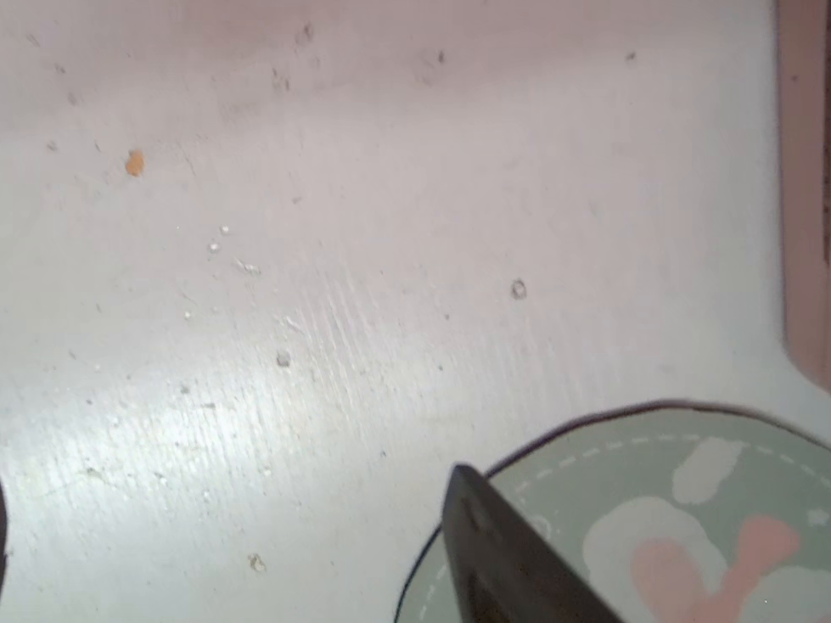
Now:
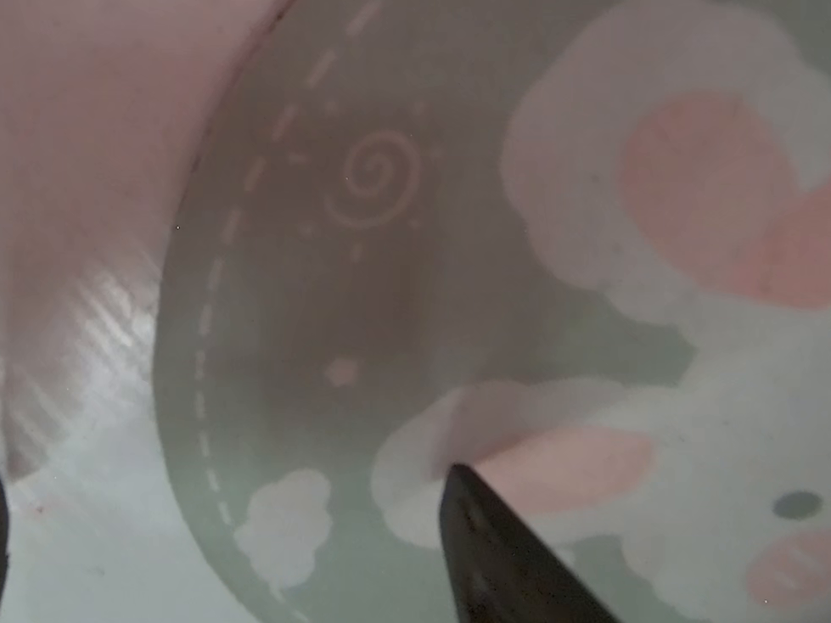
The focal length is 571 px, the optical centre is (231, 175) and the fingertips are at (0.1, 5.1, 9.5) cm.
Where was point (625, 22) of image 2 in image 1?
[640, 504]
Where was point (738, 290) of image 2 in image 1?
out of view
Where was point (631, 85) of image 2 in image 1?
[640, 528]
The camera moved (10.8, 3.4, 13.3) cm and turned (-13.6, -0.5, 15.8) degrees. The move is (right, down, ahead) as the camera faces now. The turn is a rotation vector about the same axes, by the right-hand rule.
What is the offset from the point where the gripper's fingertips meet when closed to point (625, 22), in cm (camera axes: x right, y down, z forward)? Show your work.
Same point in image 1: (640, 504)
Lens distortion: small, but non-square pixels can throw off triangulation
Depth by eye ~ 7.6 cm
Right of the camera = (x - centre x) * depth / focal length = (625 - 231) * 7.6 / 571 = 5.2 cm
Down from the camera = (y - centre y) * depth / focal length = (22 - 175) * 7.6 / 571 = -2.0 cm
From the fingertips = (right, down, depth) - fingertips = (5.2, -2.0, 7.6) - (0.1, 5.1, 9.5) = (5.1, -7.1, -1.9) cm
Between the fingers? no
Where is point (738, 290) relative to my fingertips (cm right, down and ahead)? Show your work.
Same point in image 1: out of view, so can't triangulate
Depth by eye ~ 9.2 cm
Right of the camera ~ 8.2 cm
Down from the camera ~ 1.7 cm
From the fingertips = (right, down, depth) - fingertips = (8.2, 1.7, 9.2) - (0.1, 5.1, 9.5) = (8.1, -3.4, -0.3) cm
Between the fingers? no
